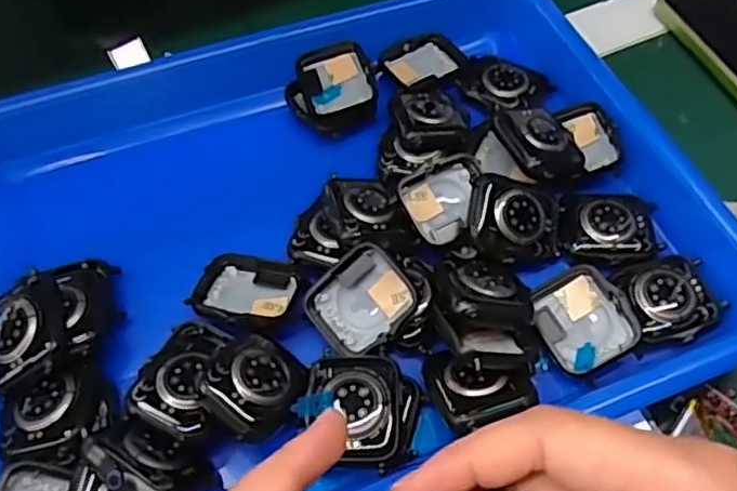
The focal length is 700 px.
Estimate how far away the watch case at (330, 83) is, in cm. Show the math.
Opposite edges: (331, 44), (330, 137)
Real span ≈ 4.8 cm
Apparent span = √((331 - 330)² + (137 - 44)²) = 93 px
Distance from the camera = focal length × real span / apparent span = 700 × 4.8 / 93 = 36.1 cm
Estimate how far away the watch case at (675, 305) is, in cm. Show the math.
Opposite edges: (650, 259), (692, 340)
Real span ≈ 3.8 cm
Apparent span = √((692 - 650)² + (340 - 259)²) = 91 px
Distance from the camera = focal length × real span / apparent span = 700 × 3.8 / 91 = 29.2 cm
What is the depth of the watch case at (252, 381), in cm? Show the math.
Opposite edges: (285, 348), (218, 423)
Real span ≈ 3.8 cm
Apparent span = √((285 - 218)² + (423 - 348)²) = 101 px
Distance from the camera = focal length × real span / apparent span = 700 × 3.8 / 101 = 26.3 cm
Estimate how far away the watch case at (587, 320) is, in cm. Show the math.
Opposite edges: (558, 276), (611, 361)
Real span ≈ 4.2 cm
Apparent span = √((611 - 558)² + (361 - 276)²) = 100 px
Distance from the camera = focal length × real span / apparent span = 700 × 4.2 / 100 = 29.4 cm
